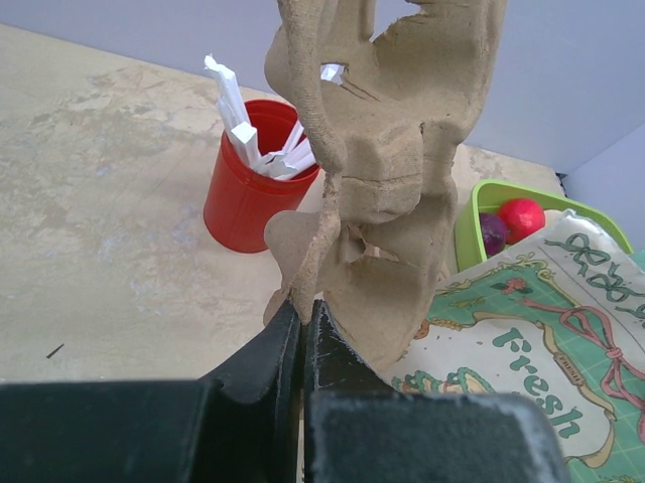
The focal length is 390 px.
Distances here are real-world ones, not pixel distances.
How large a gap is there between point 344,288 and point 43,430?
6.84 inches

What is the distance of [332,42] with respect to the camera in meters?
0.142

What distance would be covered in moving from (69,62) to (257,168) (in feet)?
1.211

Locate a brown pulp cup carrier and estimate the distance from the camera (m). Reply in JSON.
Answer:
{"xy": [383, 171], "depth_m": 0.123}

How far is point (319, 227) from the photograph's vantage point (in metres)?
0.115

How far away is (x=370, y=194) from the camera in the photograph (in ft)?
0.409

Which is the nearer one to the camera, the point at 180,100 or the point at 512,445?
the point at 512,445

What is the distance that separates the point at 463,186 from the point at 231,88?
0.494 metres

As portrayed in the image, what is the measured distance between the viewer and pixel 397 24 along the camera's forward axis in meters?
0.149

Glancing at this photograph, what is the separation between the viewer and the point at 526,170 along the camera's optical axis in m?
0.827

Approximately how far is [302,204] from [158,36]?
0.311m

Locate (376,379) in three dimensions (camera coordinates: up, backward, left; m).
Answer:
(-0.027, -0.078, -0.009)

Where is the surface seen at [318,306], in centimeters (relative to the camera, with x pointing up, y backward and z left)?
(-2.1, -13.5, 0.3)

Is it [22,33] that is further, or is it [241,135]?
[22,33]

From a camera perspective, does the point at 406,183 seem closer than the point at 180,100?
Yes

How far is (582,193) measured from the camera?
87.0 centimetres

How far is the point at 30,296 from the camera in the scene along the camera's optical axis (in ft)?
1.246

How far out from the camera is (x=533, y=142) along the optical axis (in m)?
0.798
